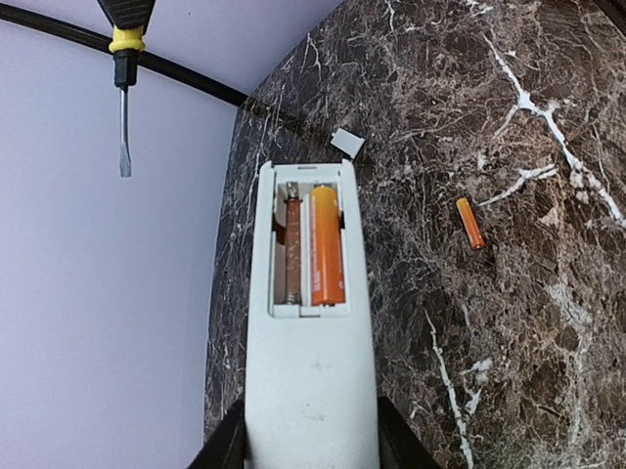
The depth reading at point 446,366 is 0.231 m.
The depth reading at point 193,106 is 0.771 m.
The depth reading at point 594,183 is 0.168 m.
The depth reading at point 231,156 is 0.740 m.
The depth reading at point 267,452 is 0.072 m.
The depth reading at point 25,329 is 0.420 m.
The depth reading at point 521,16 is 0.228 m.
